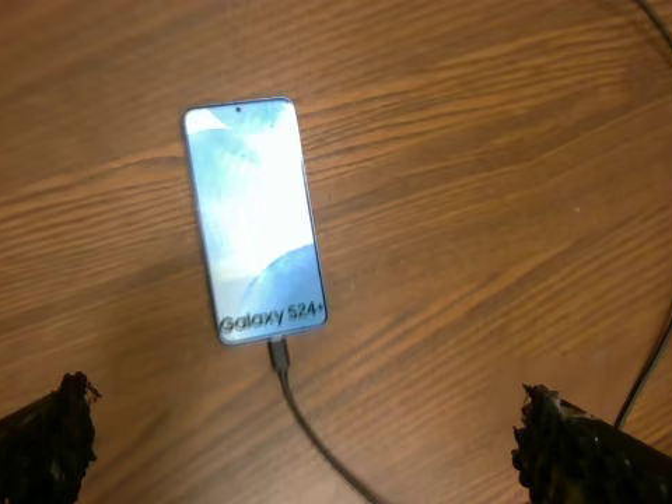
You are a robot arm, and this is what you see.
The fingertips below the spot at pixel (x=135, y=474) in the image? No.
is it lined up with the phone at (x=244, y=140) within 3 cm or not No.
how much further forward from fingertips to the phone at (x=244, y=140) 233 mm.
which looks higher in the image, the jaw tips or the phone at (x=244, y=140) The phone at (x=244, y=140).
